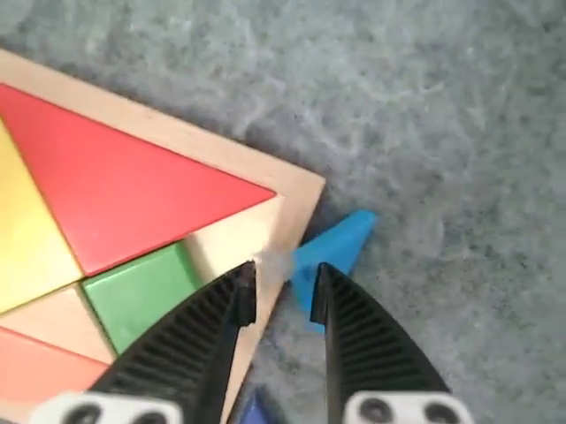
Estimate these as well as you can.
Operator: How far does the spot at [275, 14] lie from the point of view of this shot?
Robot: Its depth is about 13.1 cm.
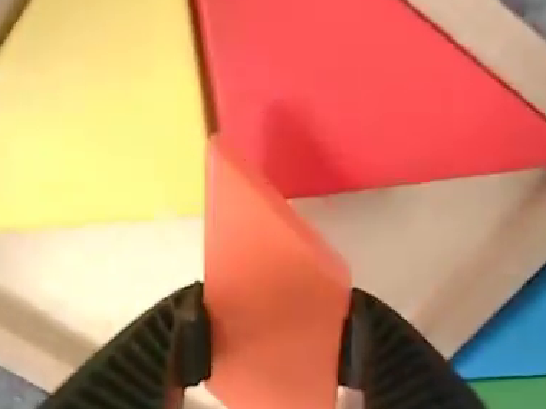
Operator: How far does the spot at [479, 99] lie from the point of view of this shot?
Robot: Its depth is about 11.9 cm.
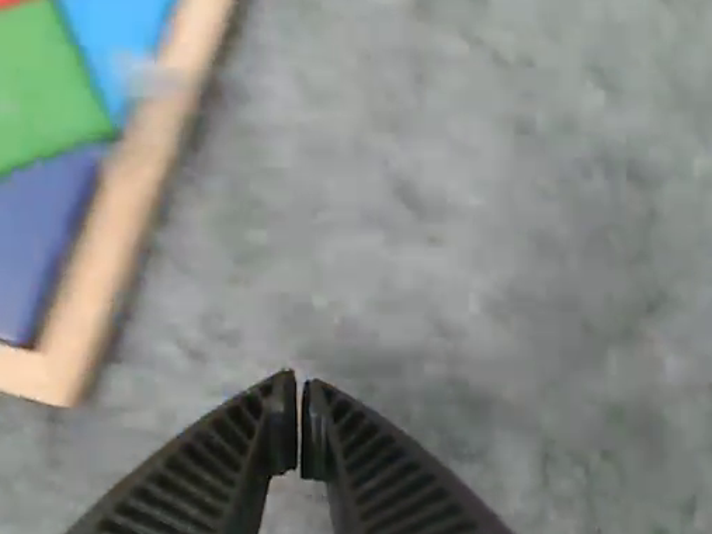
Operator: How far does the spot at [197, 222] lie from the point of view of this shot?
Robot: Its depth is about 15.2 cm.
